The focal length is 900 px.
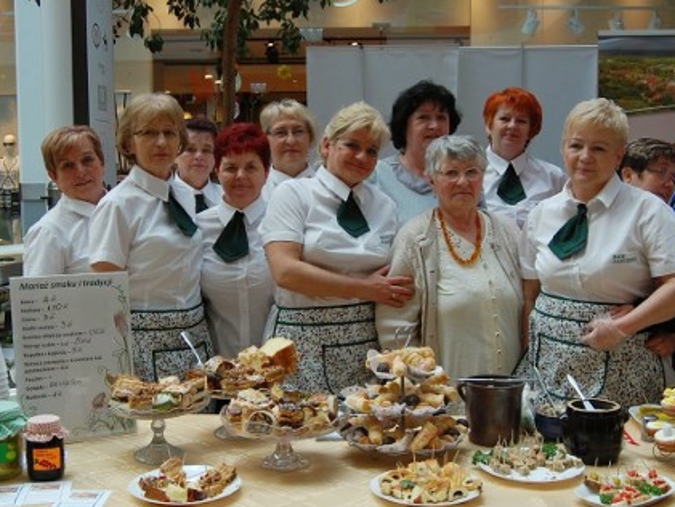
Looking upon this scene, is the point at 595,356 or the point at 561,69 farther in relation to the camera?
the point at 561,69

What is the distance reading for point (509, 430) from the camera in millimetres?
2156

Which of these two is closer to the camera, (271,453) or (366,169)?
(271,453)

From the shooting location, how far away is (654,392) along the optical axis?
2.60 m

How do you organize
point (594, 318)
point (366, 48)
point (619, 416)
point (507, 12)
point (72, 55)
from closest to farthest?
1. point (619, 416)
2. point (594, 318)
3. point (72, 55)
4. point (366, 48)
5. point (507, 12)

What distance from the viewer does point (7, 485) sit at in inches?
77.1

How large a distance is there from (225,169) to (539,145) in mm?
4272

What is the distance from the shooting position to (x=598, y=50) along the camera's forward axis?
669cm

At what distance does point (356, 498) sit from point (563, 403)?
2.63ft

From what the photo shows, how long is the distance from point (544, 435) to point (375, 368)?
453mm

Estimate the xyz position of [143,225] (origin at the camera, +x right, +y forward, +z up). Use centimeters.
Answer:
(-60, 279, 9)

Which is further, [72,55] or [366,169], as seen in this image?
[72,55]

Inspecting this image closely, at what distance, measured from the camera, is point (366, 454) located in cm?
214

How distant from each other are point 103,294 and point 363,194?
96 cm

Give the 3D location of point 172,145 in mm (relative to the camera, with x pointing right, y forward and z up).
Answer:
(-524, 2853, 343)

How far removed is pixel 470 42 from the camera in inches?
400

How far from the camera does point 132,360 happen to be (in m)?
2.29

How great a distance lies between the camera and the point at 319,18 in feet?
32.6

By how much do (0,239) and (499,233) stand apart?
831 cm

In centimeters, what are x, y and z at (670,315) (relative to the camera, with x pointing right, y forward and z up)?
(91, 245, -17)

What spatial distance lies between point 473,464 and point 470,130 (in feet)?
16.7

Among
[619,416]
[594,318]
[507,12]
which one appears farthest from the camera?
[507,12]

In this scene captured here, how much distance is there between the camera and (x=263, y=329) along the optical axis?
3.05 m
